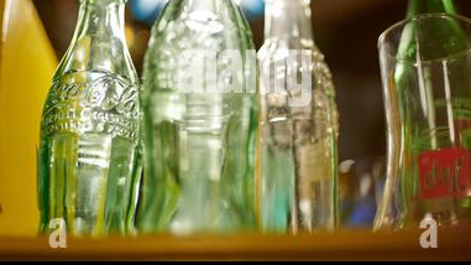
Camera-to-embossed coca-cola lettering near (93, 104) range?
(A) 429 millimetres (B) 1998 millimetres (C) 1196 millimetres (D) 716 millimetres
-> D
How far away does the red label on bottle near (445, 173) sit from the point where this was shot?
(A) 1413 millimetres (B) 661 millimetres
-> B
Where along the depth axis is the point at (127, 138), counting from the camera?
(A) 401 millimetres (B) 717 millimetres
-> B
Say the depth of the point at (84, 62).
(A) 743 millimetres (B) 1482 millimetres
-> A
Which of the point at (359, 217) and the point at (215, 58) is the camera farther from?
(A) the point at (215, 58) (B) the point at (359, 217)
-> B
